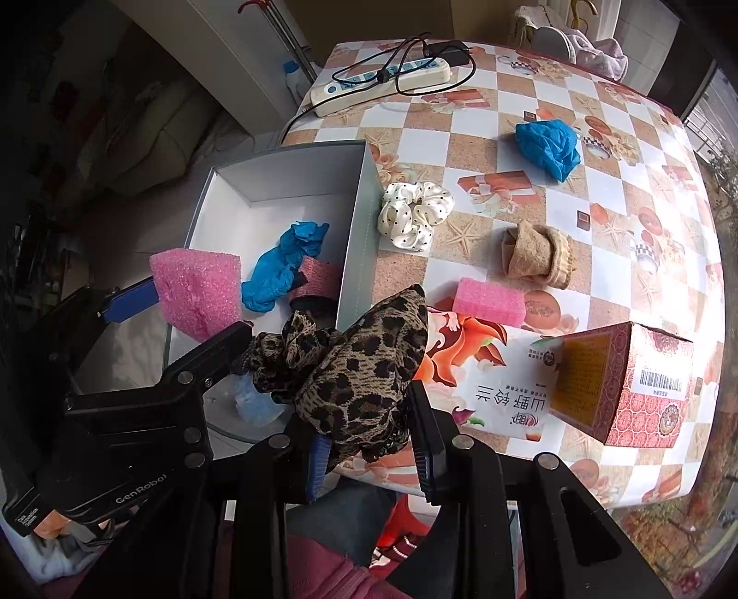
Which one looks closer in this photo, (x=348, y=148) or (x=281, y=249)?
(x=348, y=148)

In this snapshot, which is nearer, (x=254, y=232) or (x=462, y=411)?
(x=462, y=411)

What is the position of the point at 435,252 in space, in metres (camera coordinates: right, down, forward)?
(0.070, -0.068, 0.304)

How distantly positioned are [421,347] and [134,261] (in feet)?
6.251

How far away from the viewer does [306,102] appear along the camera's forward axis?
0.390 m

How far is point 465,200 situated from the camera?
0.997 feet

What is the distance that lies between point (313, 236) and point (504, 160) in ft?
0.853

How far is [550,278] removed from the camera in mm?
239

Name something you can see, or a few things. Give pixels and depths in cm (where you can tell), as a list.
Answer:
- leopard-print cloth [355,373]: 8.4 cm
- blue glove [282,267]
- bench [508,115]: 30.2 cm
- flat printed pack [485,373]: 21.4 cm

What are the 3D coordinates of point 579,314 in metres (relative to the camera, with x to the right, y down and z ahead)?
(0.231, -0.001, 0.257)

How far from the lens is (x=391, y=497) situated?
0.444 metres

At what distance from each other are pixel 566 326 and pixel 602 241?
0.124 metres

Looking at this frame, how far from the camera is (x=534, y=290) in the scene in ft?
0.896

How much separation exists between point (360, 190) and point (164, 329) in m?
1.363

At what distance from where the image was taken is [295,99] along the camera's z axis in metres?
1.008

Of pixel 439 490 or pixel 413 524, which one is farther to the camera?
pixel 413 524

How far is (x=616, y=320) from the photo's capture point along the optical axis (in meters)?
0.242

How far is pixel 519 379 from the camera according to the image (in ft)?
0.679
